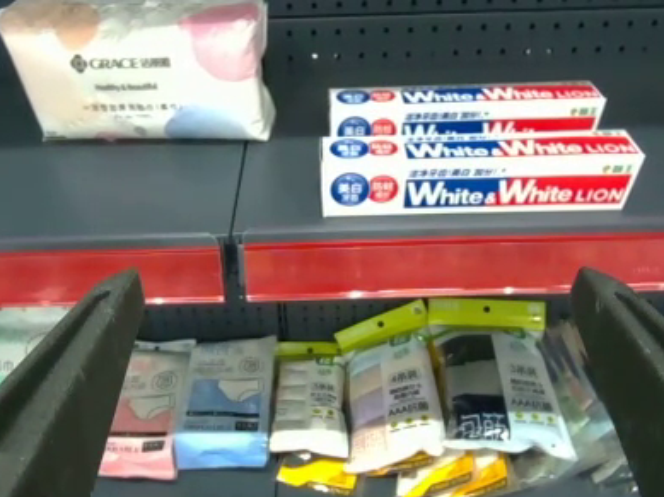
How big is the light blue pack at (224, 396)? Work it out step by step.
Actual span ≈ 17.7 cm
Endpoints: (220, 467), (228, 341)
Apparent span = √((228 - 220)² + (467 - 341)²) = 126 px
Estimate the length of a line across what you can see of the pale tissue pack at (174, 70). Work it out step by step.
Actual span ≈ 19.1 cm
Endpoints: (17, 70), (260, 70)
Apparent span = 260 - 17 = 243 px
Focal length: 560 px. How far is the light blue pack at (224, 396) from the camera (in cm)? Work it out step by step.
Distance from the camera = focal length · actual span / apparent span = 560 · 17.7 / 126 = 78.7 cm
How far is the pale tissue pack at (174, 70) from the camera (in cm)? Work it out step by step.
Distance from the camera = focal length · actual span / apparent span = 560 · 19.1 / 243 = 44.0 cm
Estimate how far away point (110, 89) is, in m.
0.43
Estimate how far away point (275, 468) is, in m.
0.72
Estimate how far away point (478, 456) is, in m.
0.64
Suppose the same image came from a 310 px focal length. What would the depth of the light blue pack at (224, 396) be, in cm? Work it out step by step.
Distance from the camera = focal length · actual span / apparent span = 310 · 17.7 / 126 = 43.5 cm
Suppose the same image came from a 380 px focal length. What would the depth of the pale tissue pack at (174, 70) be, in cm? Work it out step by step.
Distance from the camera = focal length · actual span / apparent span = 380 · 19.1 / 243 = 29.9 cm
